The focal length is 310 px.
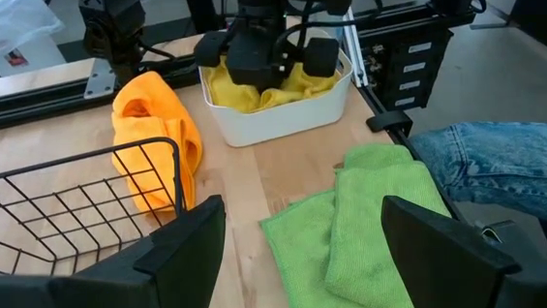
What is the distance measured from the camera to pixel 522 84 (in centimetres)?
177.3

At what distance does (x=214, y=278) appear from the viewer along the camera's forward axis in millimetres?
94

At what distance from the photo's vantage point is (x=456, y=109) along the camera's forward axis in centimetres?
169.0

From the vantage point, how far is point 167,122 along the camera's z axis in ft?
1.35

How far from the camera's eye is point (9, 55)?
192.3cm

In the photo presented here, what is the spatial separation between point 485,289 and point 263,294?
10.90 inches

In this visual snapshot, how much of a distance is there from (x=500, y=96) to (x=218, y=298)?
199.2 centimetres

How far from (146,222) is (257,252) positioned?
0.14m

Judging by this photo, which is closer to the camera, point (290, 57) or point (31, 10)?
point (290, 57)

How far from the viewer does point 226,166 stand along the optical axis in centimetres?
42.7

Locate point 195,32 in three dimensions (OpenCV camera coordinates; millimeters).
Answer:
(-246, -381, 992)

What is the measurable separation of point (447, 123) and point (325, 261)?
5.284ft

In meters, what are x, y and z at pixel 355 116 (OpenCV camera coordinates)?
(0.122, -0.055, 0.465)

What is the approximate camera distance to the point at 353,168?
1.267 feet

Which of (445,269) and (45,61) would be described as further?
(45,61)

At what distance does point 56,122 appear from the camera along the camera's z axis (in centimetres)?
53.4

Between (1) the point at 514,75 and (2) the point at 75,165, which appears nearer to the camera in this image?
(2) the point at 75,165
